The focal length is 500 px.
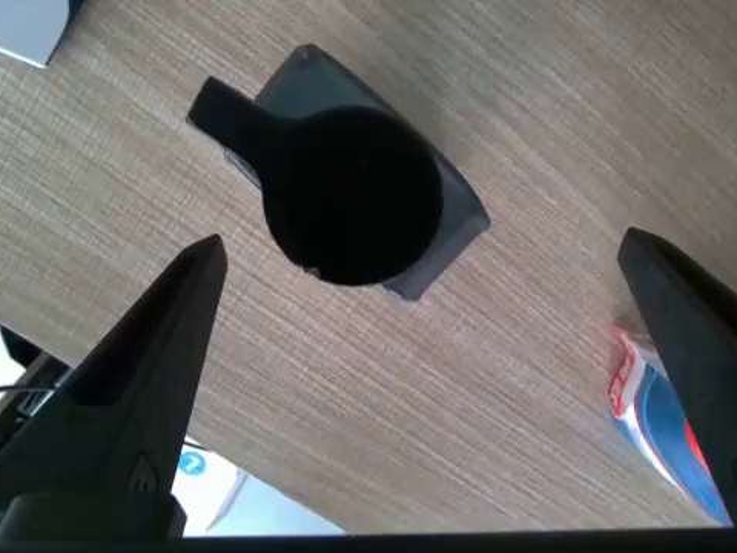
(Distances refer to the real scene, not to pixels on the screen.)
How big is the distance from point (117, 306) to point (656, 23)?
25.4 centimetres

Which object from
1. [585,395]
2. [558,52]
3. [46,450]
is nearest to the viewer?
[46,450]

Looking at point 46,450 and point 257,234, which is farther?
point 257,234

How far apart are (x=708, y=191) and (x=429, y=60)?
0.132 m

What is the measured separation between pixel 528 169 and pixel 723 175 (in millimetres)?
84

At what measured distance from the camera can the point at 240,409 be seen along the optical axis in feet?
0.779

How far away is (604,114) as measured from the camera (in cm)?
20.1

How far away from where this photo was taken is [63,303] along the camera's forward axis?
8.80 inches

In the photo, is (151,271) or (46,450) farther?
(151,271)

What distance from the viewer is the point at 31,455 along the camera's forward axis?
0.218 feet

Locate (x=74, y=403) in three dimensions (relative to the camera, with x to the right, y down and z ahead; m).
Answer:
(-0.043, 0.018, 0.073)

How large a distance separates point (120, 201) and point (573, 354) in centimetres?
21.1

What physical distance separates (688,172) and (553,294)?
7.6 centimetres

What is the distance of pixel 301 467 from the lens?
0.247 metres

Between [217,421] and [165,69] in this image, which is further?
[217,421]

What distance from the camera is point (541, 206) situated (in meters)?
0.211

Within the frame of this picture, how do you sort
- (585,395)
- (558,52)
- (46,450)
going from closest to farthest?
(46,450), (558,52), (585,395)

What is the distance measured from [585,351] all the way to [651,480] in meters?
0.085

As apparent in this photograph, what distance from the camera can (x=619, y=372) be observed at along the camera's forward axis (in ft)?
0.759

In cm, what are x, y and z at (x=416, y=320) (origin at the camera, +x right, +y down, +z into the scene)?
(2.2, 2.0, 22.6)

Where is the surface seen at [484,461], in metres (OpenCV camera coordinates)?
(0.057, 0.091, 0.245)

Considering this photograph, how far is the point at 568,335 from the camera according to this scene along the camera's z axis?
0.227 m

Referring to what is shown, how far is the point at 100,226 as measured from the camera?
0.214m
